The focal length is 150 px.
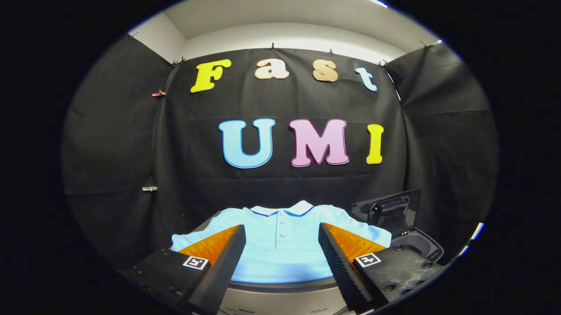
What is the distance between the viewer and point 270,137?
0.861 metres

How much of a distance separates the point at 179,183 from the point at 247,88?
2.687 ft

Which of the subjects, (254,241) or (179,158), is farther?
(179,158)

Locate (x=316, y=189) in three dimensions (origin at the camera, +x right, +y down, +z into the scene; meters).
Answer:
(0.216, 0.221, 0.870)

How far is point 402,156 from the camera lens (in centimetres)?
90.5

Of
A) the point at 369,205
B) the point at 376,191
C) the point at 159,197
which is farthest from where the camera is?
the point at 376,191

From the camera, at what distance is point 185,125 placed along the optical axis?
80.8 cm

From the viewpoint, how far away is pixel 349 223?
0.847 feet

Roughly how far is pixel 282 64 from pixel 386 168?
3.726 ft

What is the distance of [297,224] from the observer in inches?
11.22

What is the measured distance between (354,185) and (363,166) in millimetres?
157

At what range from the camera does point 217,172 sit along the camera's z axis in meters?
0.828

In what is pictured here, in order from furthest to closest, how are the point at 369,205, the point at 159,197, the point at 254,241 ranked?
the point at 159,197 > the point at 369,205 > the point at 254,241

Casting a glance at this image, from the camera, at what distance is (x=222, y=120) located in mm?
834

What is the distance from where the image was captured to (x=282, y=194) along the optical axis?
856 millimetres

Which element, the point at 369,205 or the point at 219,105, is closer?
the point at 369,205

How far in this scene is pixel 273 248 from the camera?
0.207 metres

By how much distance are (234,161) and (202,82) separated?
0.675 metres

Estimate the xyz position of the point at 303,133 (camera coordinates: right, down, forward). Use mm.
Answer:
(134, -161, 882)

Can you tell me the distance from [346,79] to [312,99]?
0.374 metres

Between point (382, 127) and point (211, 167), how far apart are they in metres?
1.194

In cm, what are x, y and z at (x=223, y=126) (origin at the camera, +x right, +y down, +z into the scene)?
(-33.3, -20.7, 82.9)
